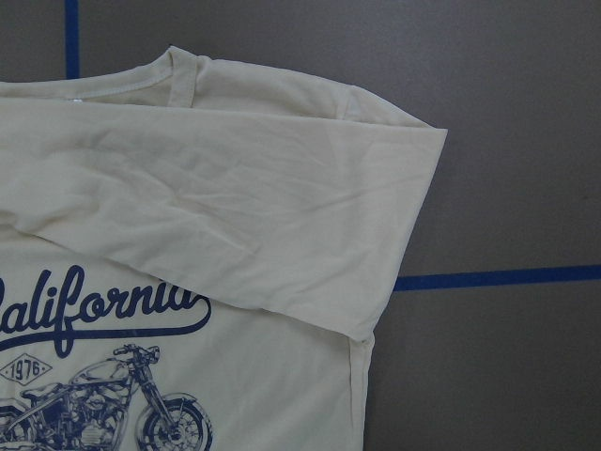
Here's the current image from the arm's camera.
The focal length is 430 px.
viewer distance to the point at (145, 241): 0.305 metres
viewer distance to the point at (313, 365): 0.294 metres
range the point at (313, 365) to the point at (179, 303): 0.101 metres
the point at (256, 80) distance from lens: 0.314 metres
